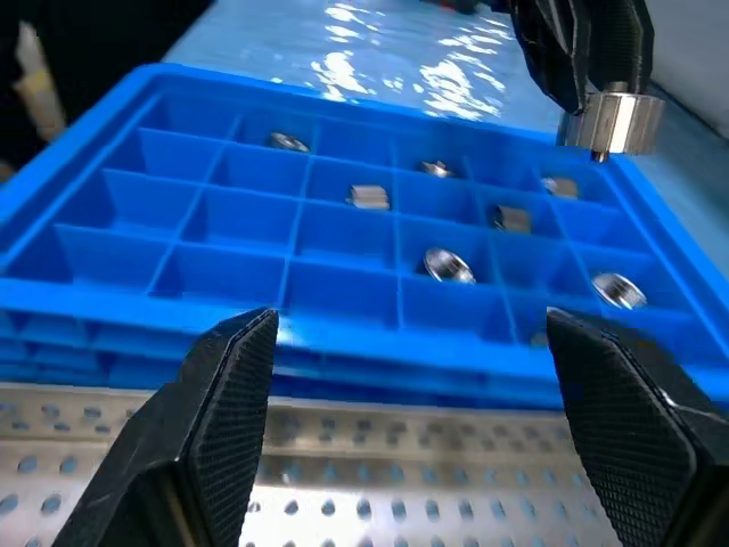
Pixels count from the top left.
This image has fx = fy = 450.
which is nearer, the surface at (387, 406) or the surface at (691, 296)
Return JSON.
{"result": "surface at (387, 406)"}
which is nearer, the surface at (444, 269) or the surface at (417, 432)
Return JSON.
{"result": "surface at (417, 432)"}
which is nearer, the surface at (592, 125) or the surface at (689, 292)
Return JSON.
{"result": "surface at (592, 125)"}
